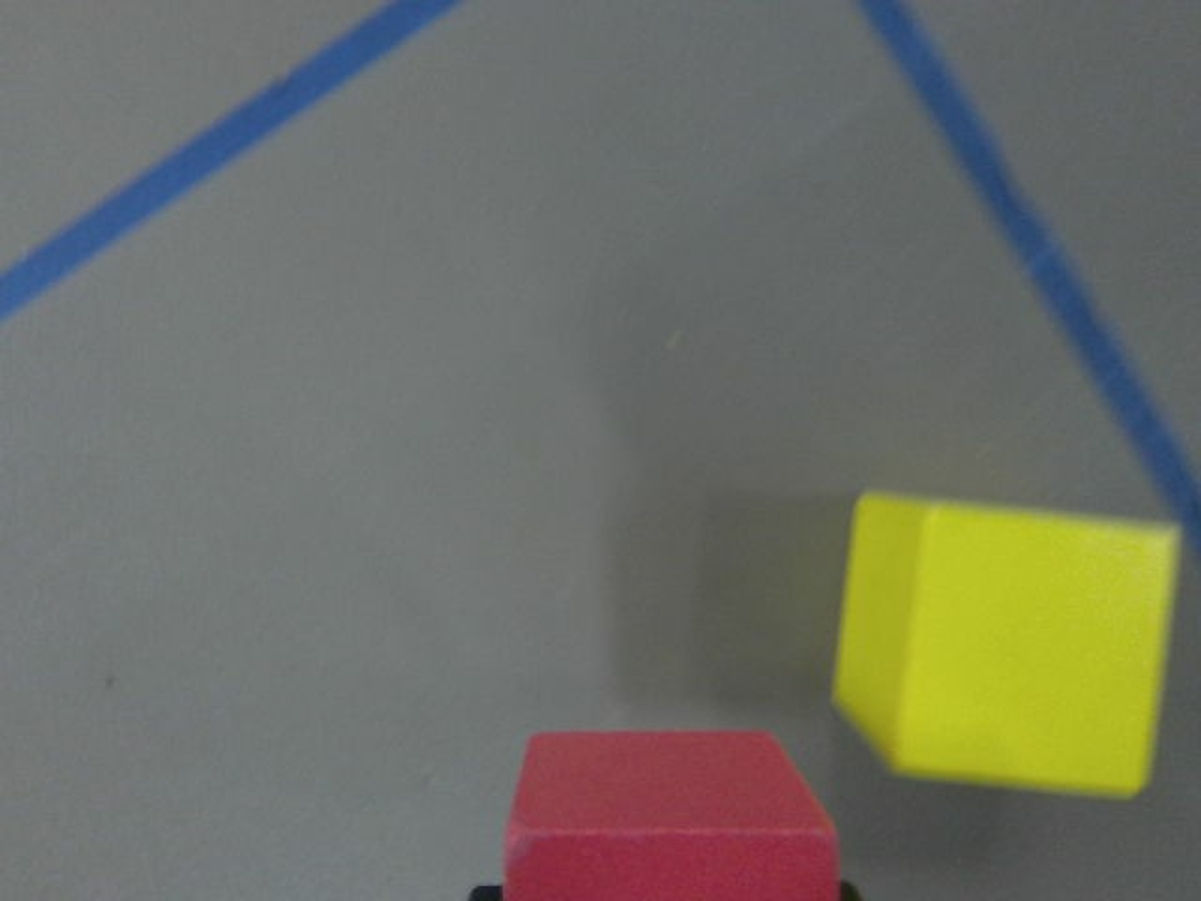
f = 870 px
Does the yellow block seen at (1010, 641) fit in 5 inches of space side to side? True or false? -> true
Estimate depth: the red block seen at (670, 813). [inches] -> Approximately 5.5 inches.
